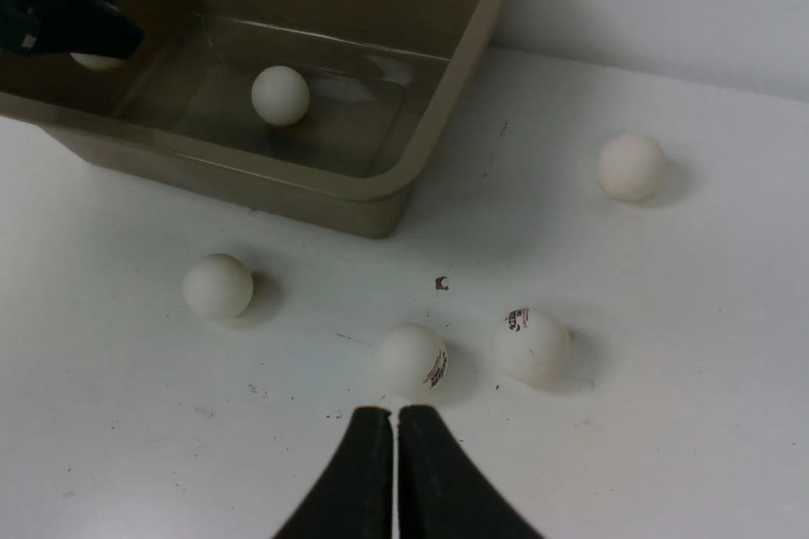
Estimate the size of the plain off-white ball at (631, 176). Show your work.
True size ≈ 3.9 cm
Edge pixels: (631, 133), (631, 201)
Size in pixels = 201 - 133 = 68 px
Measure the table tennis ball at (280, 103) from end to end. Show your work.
True size ≈ 3.9 cm
Edge pixels: (280, 66), (280, 125)
Size in pixels = 125 - 66 = 59 px
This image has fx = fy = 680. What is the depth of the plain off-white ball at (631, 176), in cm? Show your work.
Depth = focal length × true size / size in pixels = 680 × 3.9 / 68 = 39.0 cm
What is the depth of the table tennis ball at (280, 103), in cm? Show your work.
Depth = focal length × true size / size in pixels = 680 × 3.9 / 59 = 44.9 cm
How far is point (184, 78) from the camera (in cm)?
52.2
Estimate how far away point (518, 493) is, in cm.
34.2
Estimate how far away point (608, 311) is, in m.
0.386
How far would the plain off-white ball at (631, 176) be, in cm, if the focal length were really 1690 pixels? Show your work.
Depth = focal length × true size / size in pixels = 1690 × 3.9 / 68 = 96.9 cm
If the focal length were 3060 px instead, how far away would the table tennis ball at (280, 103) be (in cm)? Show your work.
Depth = focal length × true size / size in pixels = 3060 × 3.9 / 59 = 202.3 cm
